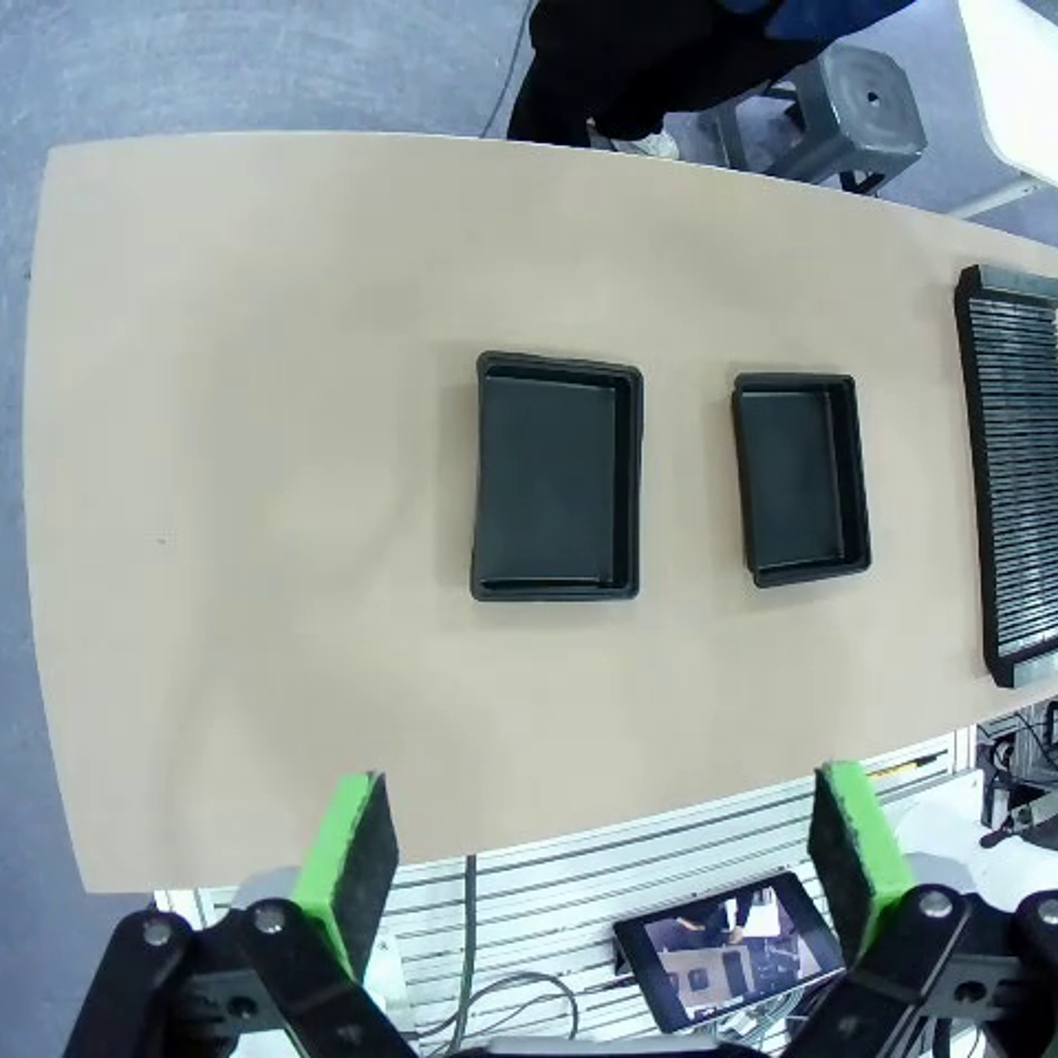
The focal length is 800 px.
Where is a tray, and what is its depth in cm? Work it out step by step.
Location: (560, 419)
Edges: (478, 476), (637, 479)
Apparent size = √((637 − 478)² + (479 − 476)²) = 159 px
Actual size ≈ 13.1 cm
Depth = focal length × actual size / apparent size = 800 × 13.1 / 159 = 65.9 cm
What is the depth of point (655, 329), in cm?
67.6
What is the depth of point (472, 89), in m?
1.470
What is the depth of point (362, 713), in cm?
58.6
